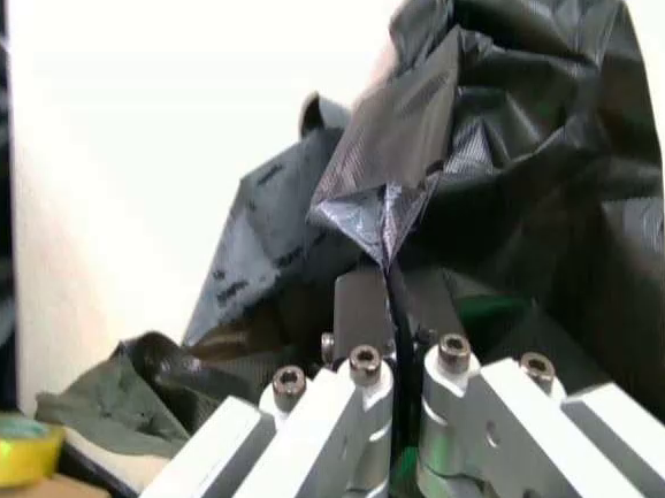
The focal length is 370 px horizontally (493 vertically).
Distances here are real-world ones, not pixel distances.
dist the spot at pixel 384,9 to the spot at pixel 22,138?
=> 54.7 cm
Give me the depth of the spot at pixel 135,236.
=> 49.0 cm
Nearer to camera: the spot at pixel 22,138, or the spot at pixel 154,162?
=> the spot at pixel 154,162
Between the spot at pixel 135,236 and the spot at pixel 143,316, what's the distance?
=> 8.1 cm
